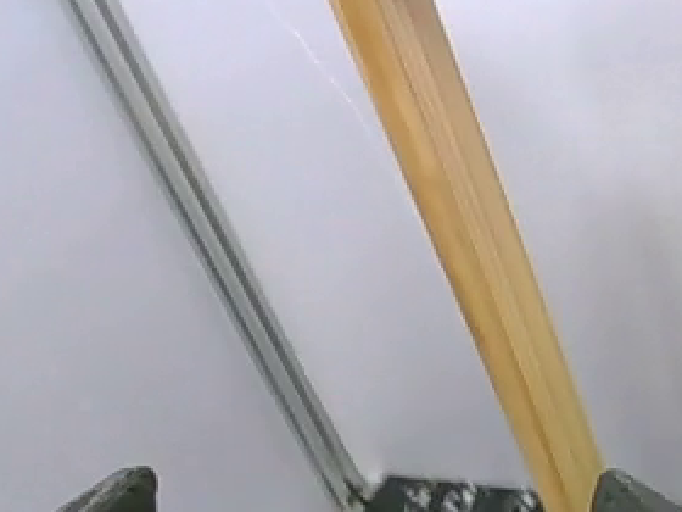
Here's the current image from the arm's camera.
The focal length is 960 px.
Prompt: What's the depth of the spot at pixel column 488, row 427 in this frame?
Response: Roughly 88.2 cm.

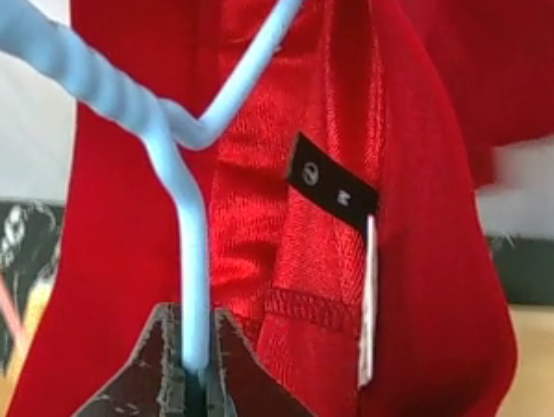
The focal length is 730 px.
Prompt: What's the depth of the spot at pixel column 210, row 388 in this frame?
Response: Roughly 9.6 cm.

